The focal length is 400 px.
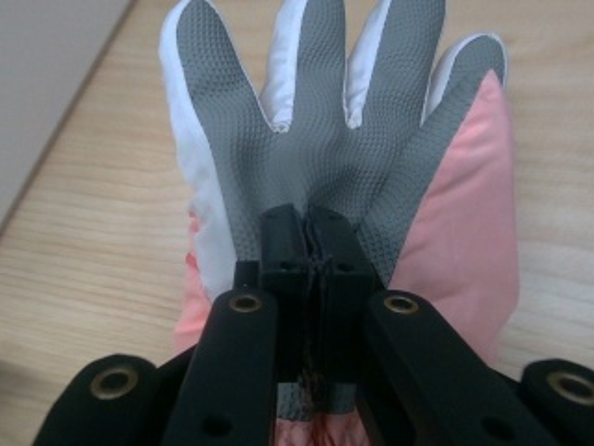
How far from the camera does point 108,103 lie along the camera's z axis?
0.238 metres

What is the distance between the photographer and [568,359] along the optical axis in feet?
0.470

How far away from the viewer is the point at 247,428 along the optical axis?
0.153ft

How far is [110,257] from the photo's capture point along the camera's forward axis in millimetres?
189

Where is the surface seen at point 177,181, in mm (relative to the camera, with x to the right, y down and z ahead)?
(-62, -22, 203)

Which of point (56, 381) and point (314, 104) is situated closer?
point (314, 104)

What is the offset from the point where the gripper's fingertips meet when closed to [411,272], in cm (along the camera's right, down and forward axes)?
(3.6, 0.9, 1.4)

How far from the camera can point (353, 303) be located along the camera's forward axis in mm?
79

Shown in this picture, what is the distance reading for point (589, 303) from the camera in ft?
0.493

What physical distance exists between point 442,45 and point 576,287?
0.439ft

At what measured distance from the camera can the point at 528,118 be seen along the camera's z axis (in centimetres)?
18.8

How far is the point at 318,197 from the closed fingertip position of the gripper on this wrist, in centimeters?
2.7

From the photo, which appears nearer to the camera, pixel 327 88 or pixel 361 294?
pixel 361 294

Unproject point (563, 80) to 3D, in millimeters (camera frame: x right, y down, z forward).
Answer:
(120, -65, 194)

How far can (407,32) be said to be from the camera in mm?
148

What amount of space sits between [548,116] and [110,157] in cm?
21.7

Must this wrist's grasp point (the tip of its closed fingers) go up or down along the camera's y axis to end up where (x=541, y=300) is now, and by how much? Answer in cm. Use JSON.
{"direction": "down", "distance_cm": 2.1}

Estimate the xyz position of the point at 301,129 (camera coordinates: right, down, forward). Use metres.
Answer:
(0.001, -0.031, 0.135)

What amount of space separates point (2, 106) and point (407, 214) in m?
0.207

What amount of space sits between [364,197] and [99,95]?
192 millimetres

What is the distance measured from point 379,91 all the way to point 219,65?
0.190 ft

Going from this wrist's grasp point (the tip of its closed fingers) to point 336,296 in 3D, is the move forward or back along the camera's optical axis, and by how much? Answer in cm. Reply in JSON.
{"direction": "back", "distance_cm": 3.5}

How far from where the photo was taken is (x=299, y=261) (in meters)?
0.082

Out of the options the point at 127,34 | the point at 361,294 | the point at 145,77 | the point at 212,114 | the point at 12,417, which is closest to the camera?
the point at 361,294

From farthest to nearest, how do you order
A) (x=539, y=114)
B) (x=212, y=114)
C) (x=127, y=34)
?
1. (x=127, y=34)
2. (x=539, y=114)
3. (x=212, y=114)
